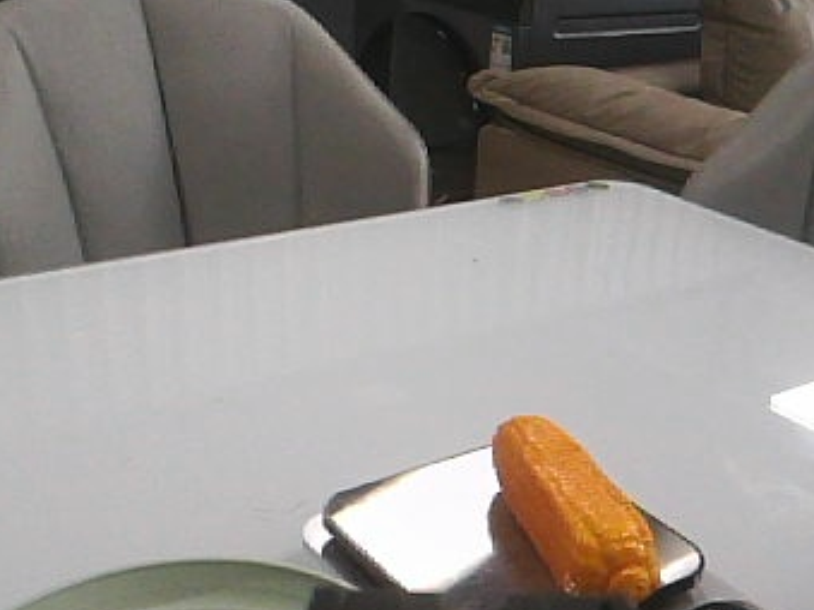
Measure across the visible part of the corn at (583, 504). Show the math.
Physical size ≈ 4.5 cm
Edges: (528, 539), (616, 484)
Size in pixels = sqrt((616 - 528)^2 + (539 - 484)^2) = 104 px
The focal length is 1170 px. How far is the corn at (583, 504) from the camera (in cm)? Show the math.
Depth = focal length * physical size / size in pixels = 1170 * 4.5 / 104 = 50.6 cm
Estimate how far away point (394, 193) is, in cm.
126.8
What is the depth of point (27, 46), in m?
1.143
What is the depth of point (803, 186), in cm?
121.8
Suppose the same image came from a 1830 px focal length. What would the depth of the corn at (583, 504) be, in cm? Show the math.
Depth = focal length * physical size / size in pixels = 1830 * 4.5 / 104 = 79.2 cm
